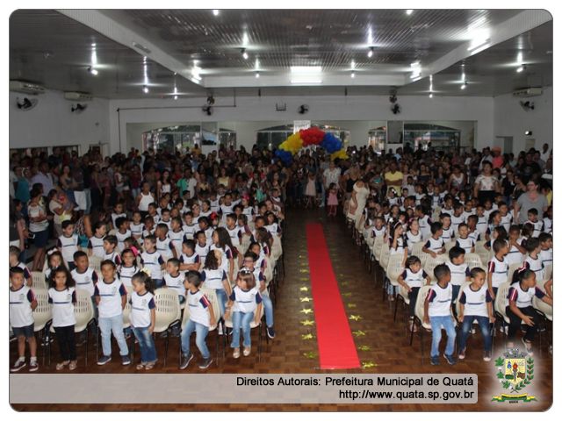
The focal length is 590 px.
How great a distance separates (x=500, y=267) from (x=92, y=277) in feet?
14.9

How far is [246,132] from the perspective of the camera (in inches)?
968

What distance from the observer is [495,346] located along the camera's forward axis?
6.55 meters

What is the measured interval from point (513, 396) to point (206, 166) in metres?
10.6

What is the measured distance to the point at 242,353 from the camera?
6418mm

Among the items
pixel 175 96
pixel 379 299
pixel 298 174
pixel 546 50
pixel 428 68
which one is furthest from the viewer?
pixel 175 96

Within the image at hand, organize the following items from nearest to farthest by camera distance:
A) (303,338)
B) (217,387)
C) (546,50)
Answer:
1. (217,387)
2. (303,338)
3. (546,50)

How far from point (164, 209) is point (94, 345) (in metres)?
3.17

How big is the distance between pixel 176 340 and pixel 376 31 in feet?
18.7

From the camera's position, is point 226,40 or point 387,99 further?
point 387,99

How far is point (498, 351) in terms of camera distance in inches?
249

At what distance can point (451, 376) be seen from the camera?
5.74m

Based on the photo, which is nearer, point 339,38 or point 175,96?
point 339,38

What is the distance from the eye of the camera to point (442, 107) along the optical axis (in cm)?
2053

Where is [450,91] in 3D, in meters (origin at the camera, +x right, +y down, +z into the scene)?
(5.25, -3.70, 18.30)

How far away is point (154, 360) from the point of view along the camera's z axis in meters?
6.14

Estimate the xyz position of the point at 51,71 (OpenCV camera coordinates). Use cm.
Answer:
(-454, -275, 1165)

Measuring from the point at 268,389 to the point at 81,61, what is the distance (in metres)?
7.35

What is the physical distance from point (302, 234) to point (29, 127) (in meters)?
7.20

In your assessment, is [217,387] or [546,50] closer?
[217,387]

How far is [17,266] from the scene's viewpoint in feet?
19.6

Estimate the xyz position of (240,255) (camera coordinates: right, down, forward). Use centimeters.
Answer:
(-54, 60, 785)

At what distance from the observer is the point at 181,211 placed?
10.2 metres
